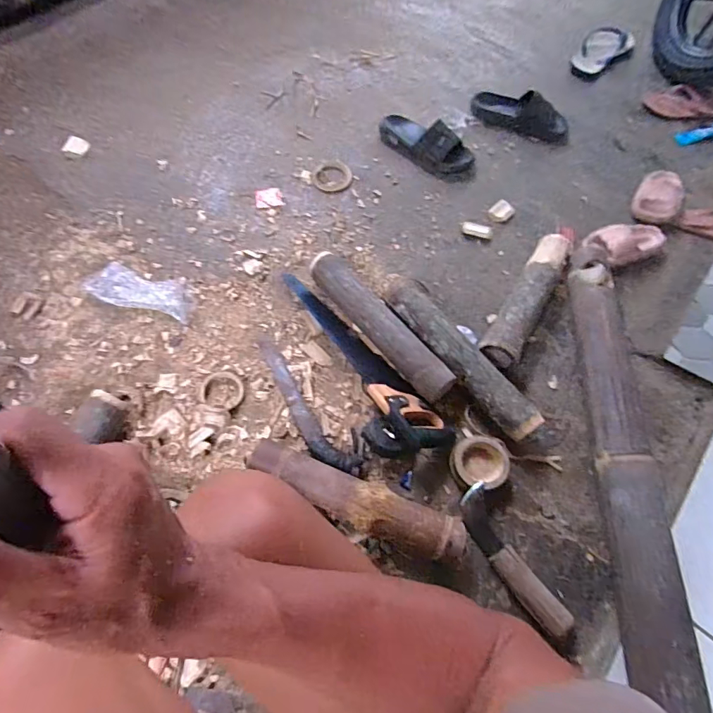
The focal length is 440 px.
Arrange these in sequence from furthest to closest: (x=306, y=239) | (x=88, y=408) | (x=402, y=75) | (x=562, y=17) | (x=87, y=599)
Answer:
(x=562, y=17), (x=402, y=75), (x=306, y=239), (x=88, y=408), (x=87, y=599)

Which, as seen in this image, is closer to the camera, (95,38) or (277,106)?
(277,106)

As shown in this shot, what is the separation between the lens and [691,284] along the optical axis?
0.93 m

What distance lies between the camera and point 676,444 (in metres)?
0.78

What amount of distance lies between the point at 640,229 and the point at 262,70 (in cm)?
104.0

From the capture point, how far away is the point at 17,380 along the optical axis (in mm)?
780

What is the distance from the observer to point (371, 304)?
815mm

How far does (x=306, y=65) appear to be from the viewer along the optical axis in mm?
1221

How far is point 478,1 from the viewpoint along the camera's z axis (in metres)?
1.37

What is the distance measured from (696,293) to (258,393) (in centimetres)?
91.0

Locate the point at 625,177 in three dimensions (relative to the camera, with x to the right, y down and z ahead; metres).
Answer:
(0.646, -0.428, 1.058)

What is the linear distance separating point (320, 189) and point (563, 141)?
628mm

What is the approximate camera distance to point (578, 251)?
902 millimetres

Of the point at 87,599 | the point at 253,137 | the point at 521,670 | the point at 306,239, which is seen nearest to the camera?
the point at 87,599

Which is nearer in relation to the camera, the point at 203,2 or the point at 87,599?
the point at 87,599

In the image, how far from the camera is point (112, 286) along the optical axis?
87.9 cm

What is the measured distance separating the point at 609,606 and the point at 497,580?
0.546ft

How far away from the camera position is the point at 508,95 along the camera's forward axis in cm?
116.5

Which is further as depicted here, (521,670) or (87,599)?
(521,670)

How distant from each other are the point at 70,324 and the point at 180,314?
8.02 inches

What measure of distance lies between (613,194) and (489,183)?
0.28 meters

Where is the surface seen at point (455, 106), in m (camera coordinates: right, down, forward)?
(0.257, -0.651, 1.146)

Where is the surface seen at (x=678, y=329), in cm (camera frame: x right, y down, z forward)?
(61.6, -5.2, 84.3)
